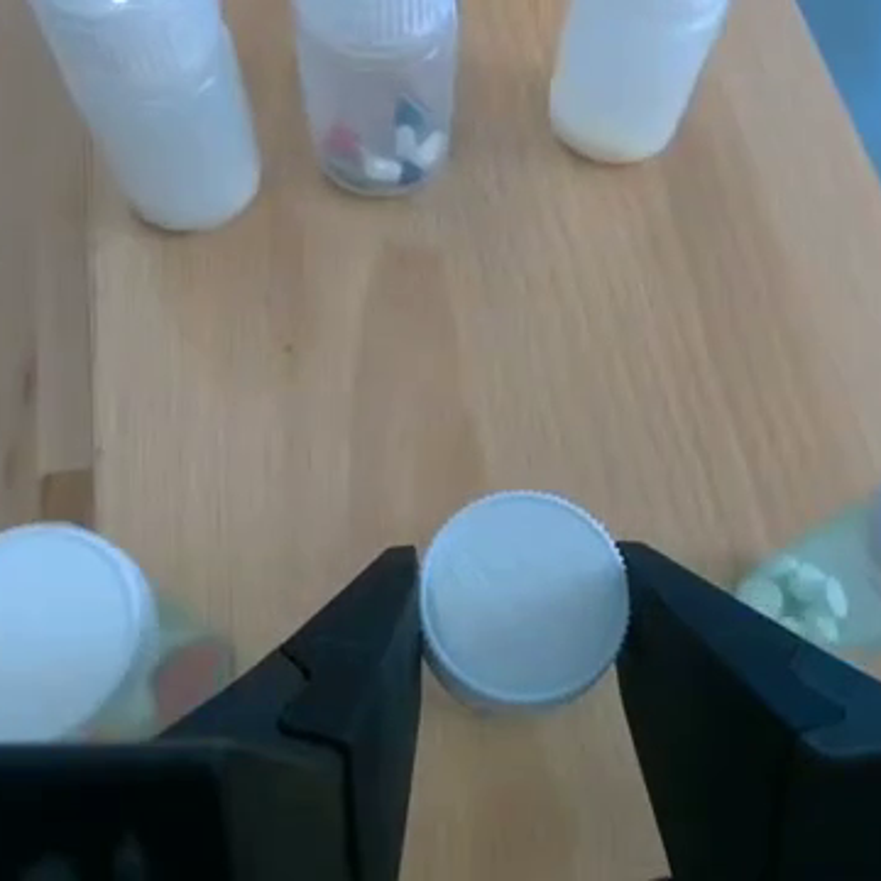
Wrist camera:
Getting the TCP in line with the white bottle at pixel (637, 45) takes 0.028 meters right and 0.076 meters up.
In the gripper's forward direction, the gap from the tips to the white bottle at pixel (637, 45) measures 0.087 meters.
